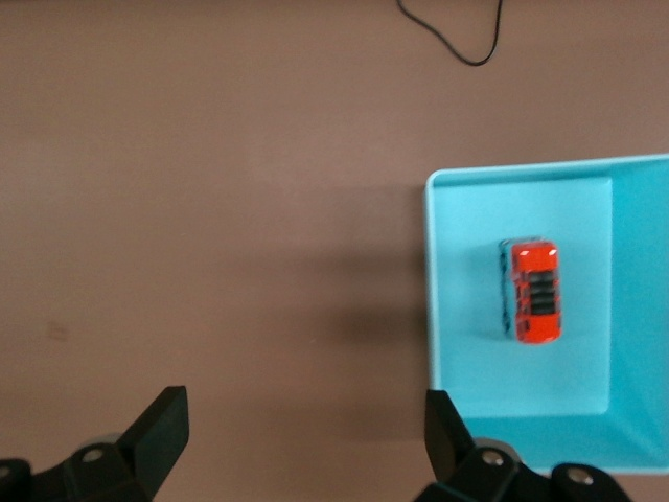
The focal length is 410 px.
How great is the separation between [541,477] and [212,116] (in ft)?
1.63

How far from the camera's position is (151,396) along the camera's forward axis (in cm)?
54.4

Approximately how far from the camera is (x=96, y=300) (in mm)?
533

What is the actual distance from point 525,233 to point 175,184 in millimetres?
438

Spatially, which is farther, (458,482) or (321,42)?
(321,42)

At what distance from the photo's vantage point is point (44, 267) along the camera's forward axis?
0.53 meters

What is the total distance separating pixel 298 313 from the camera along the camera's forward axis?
0.52 m

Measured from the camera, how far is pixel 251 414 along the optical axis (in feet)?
1.76

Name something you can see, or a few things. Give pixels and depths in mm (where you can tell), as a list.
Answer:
- box [431,303]
- bus [534,291]: 442 mm

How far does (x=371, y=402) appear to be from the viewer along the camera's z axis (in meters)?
0.53

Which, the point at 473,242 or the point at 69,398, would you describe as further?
the point at 69,398

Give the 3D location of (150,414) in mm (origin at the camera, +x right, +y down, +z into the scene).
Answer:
(-59, 51, 127)

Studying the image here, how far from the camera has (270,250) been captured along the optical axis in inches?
20.09

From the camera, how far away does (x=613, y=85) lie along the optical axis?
0.46 m

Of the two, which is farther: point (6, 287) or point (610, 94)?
point (6, 287)

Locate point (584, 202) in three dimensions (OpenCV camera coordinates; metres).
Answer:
(0.296, -0.060, 0.479)

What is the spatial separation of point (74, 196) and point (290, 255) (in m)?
0.29

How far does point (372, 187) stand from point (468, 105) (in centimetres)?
14.8
